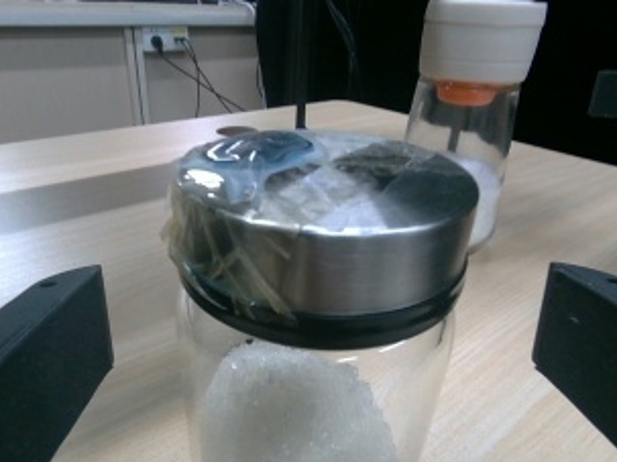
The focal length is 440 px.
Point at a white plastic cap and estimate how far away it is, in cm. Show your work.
Location: (481, 33)
Edge pixels: (422, 41), (536, 41)
Apparent size = 536 - 422 = 114 px
Actual size: about 7.8 cm
Distance from the camera = focal length * actual size / apparent size = 440 * 7.8 / 114 = 30.1 cm
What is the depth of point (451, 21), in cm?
31.1
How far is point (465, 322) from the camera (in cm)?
30.9
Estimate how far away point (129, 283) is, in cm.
34.3
